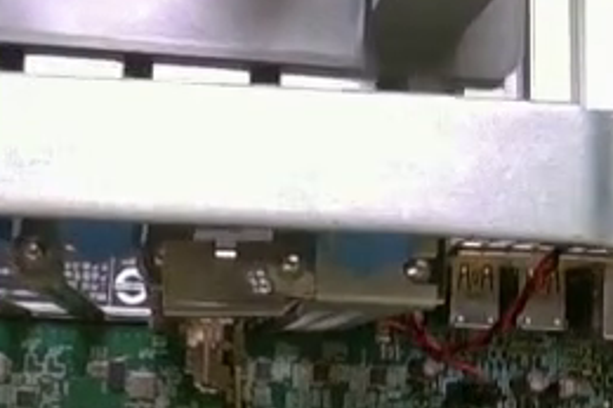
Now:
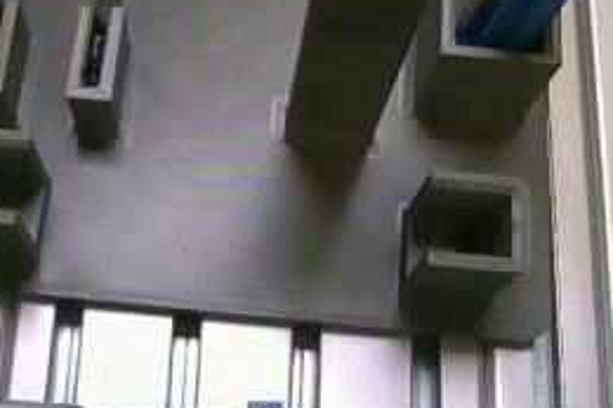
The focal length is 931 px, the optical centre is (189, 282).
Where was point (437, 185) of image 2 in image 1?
out of view
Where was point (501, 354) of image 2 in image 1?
[470, 93]
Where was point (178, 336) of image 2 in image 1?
[128, 81]
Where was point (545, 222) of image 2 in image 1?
out of view
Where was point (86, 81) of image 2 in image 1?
out of view
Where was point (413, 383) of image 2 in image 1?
hidden
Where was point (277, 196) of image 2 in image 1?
out of view
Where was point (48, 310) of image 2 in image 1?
out of view
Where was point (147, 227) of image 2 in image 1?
out of view
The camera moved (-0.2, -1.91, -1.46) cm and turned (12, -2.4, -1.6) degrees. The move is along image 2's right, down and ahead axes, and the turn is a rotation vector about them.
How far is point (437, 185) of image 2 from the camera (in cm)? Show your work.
In image 1: out of view, so can't triangulate
Depth ≈ 28.0 cm
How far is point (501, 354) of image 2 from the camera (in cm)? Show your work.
In image 1: (470, 93)
Lens distortion: small
With the camera's turn undone = (470, 93) rotated by (-12, 2.4, 1.6) degrees = (510, 298)
Disparity in y = 298 − 354 = -56 px
Pixels from centre = 298 − 282 = 16 px
Depth = (focal length × move down − pixels from centre × move ahead) / disparity = (931 × (-1.91) − 16 × (-1.46)) / (-56) = (-1778.21 − (-23.36)) / (-56) = -1754.85 / (-56) = 31.3 cm
